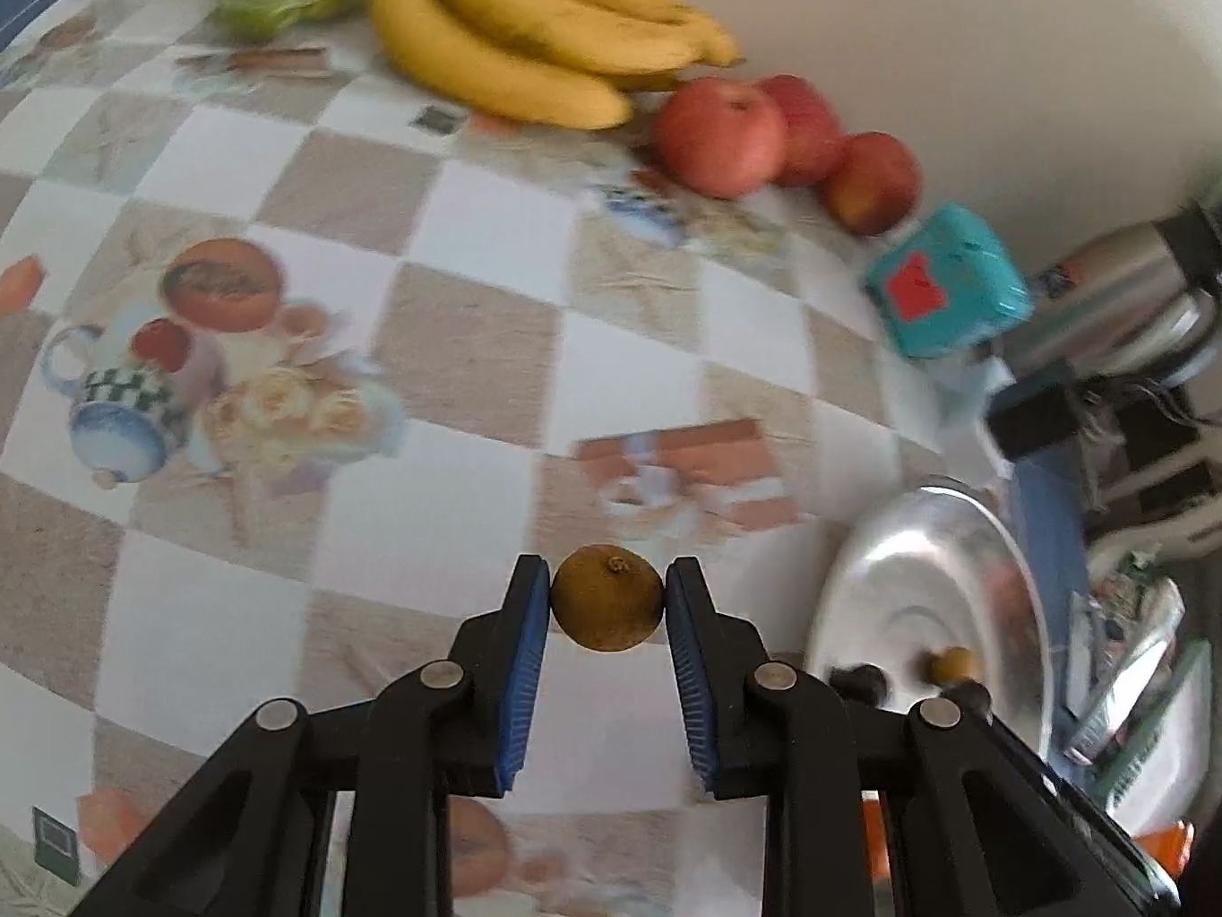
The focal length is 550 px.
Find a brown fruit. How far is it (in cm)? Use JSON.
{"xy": [608, 593], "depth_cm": 11.8}
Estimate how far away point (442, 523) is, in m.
0.17
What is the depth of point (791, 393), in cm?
25.6
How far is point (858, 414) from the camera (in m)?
0.28
